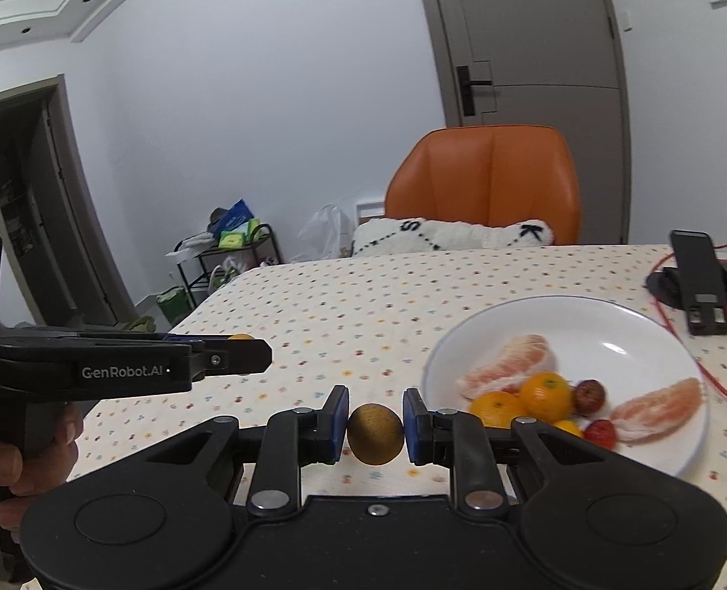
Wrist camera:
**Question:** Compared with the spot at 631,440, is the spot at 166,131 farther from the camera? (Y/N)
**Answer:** Y

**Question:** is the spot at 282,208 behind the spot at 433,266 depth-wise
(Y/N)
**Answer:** Y

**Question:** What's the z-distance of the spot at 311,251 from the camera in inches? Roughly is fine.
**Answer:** 67 in

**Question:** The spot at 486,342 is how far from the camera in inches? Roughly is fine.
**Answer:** 11 in

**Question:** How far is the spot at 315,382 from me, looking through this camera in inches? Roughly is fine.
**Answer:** 13 in

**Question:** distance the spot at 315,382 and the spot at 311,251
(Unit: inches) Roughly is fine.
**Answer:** 56 in

